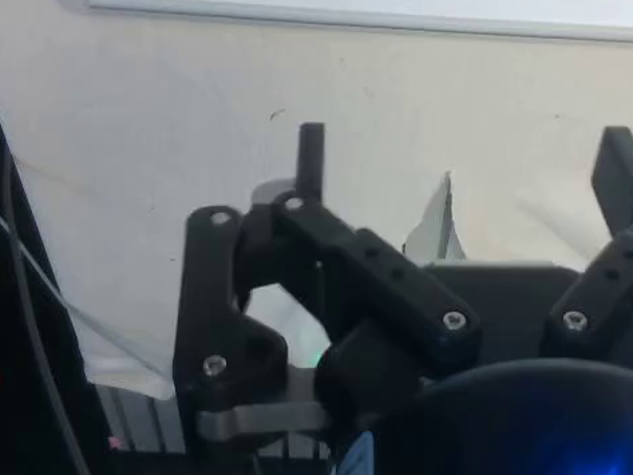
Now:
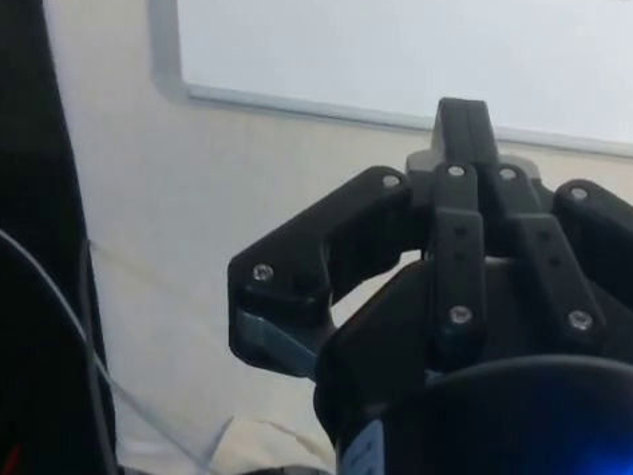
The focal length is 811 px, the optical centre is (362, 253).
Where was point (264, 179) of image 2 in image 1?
[183, 88]
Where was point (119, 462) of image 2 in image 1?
[90, 381]
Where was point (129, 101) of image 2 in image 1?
[30, 15]
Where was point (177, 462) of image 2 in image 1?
[145, 376]
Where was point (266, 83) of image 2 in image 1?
out of view
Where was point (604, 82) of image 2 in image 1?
out of view
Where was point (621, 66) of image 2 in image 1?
out of view
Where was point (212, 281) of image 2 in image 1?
[148, 197]
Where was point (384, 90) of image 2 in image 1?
out of view
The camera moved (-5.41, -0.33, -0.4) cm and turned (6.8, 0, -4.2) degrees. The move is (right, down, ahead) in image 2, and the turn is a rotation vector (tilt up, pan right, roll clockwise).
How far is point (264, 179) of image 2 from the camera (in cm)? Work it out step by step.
In image 1: (183, 88)
Lens distortion: small
Without the rotation = (183, 88) rotated by (-6.8, 0, 4.2) degrees = (195, 174)
Disparity in x = 195 - 264 = -69 px
Pixels from centre = 195 - 362 = -167 px
Depth = (focal length * move right - pixels from centre * move ahead) / disparity = (811 * (-5.41) - (-167) * (-0.4)) / (-69) = (-4387.51 - 66.8) / (-69) = -4454.31 / (-69) = 64.6 cm
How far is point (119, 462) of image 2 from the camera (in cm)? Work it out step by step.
In image 1: (90, 381)
Lens distortion: small
Without the rotation = (90, 381) rotated by (-6.8, 0, 4.2) degrees = (71, 461)
Disparity in x = 71 - 119 = -48 px
Pixels from centre = 71 - 362 = -291 px
Depth = (focal length * move right - pixels from centre * move ahead) / disparity = (811 * (-5.41) - (-291) * (-0.4)) / (-48) = (-4387.51 - 116.4) / (-48) = -4503.91 / (-48) = 93.8 cm
